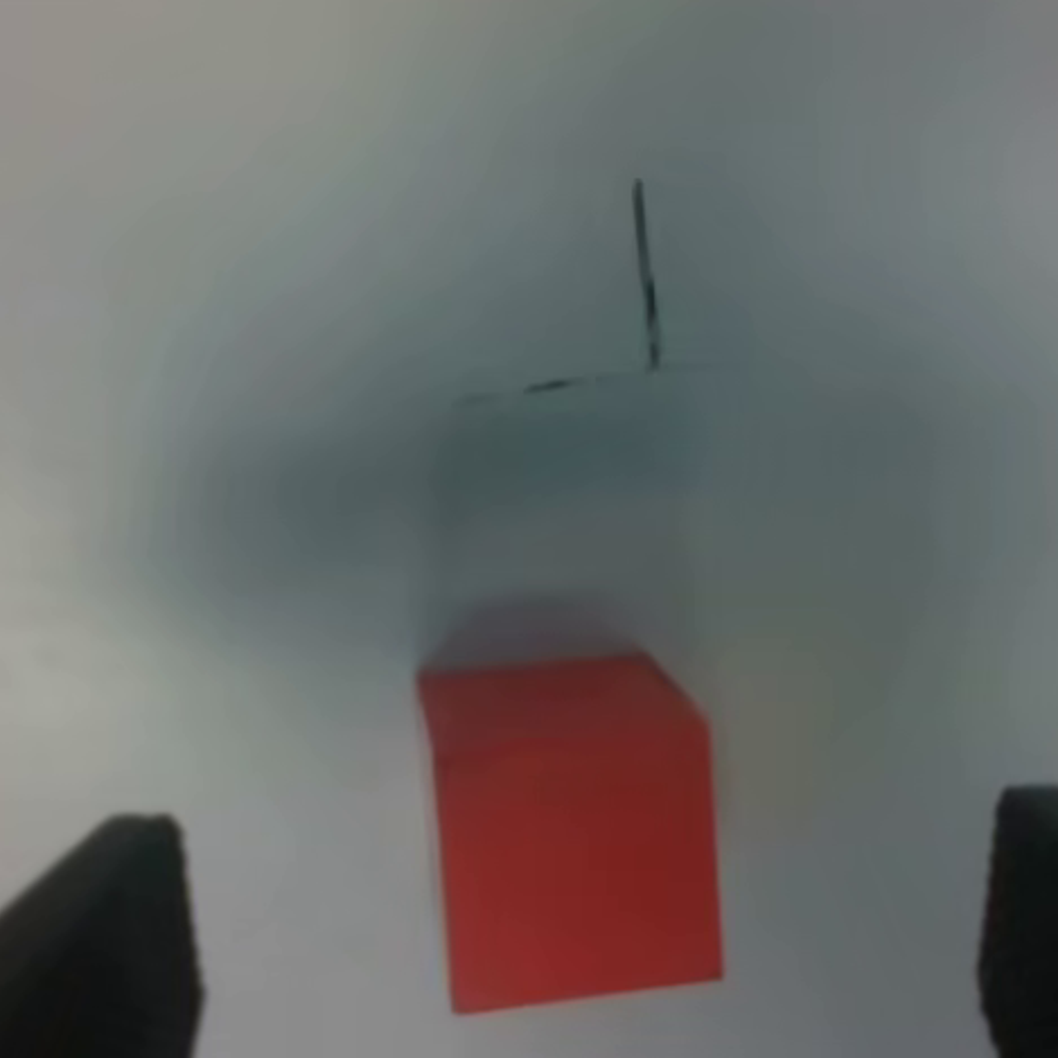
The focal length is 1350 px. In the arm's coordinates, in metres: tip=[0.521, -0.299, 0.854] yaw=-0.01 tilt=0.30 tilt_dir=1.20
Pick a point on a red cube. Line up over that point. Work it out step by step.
Red cube: pixel (576, 824)
Where the gripper would land: (473, 638)
Offset right in the picture ≈ 0.012 m
Offset up in the picture ≈ -0.020 m
Picture right, in the arm's axes = (cos(yaw), sin(yaw)) = (cos(-0.01), sin(-0.01)) = (1.000, -0.010)
Picture up, in the arm's axes = (-sin(yaw), cos(yaw)) = (0.010, 1.000)
Move = offset right * picture right + offset up * picture up = 0.012 * (1.000, -0.010) + (-0.020) * (0.010, 1.000) = (0.012, -0.020) m
Target = tip + move = (0.521, -0.299) + (0.012, -0.020) = (0.533, -0.319) m
Length of the move = sqrt(0.012^2 + (-0.020)^2) = 0.023 m
Lined up to begin with (within 0.02 m)? 0.023 >= 0.02, so no
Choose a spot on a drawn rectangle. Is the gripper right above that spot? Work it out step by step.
Drawn rectangle: pixel (646, 353)
Where the gripper would land: (473, 638)
Offset right in the picture ≈ 0.030 m
Offset up in the picture ≈ 0.047 m
Picture right, in the arm's axes = (cos(yaw), sin(yaw)) = (cos(-0.01), sin(-0.01)) = (1.000, -0.010)
Picture up, in the arm's axes = (-sin(yaw), cos(yaw)) = (0.010, 1.000)
Move = offset right * picture right + offset up * picture up = 0.030 * (1.000, -0.010) + 0.047 * (0.010, 1.000) = (0.030, 0.047) m
Target = tip + move = (0.521, -0.299) + (0.030, 0.047) = (0.551, -0.252) m
Length of the move = sqrt(0.030^2 + 0.047^2) = 0.056 m
Lined up (within 0.02 m)? 0.056 >= 0.02, so no
